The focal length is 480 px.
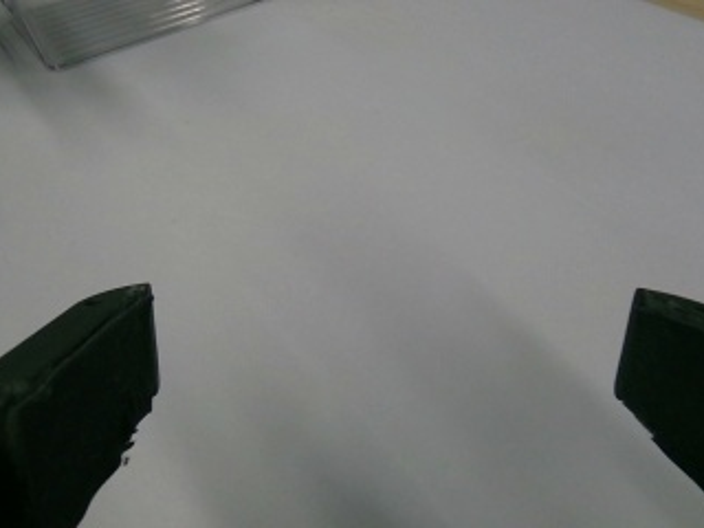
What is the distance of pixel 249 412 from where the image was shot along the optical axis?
160 millimetres

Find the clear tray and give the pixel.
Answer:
(115, 25)

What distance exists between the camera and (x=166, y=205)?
0.719 ft

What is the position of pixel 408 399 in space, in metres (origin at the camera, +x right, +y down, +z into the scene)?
(0.019, 0.046, 0.164)

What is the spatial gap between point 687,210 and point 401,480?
0.180 m

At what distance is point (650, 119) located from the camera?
261 mm

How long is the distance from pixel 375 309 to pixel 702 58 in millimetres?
278

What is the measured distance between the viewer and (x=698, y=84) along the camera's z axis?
0.929 feet

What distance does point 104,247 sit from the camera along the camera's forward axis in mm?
204

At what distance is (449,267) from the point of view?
198 millimetres

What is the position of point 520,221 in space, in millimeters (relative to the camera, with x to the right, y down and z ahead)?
(75, -19, 215)

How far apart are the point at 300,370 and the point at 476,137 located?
0.511 ft

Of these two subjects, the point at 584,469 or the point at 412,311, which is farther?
the point at 412,311

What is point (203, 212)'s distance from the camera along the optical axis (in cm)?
21.7

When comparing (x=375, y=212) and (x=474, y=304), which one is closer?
(x=474, y=304)

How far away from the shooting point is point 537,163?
0.781ft

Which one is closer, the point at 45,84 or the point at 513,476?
the point at 513,476

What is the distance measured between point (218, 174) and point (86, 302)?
0.531ft
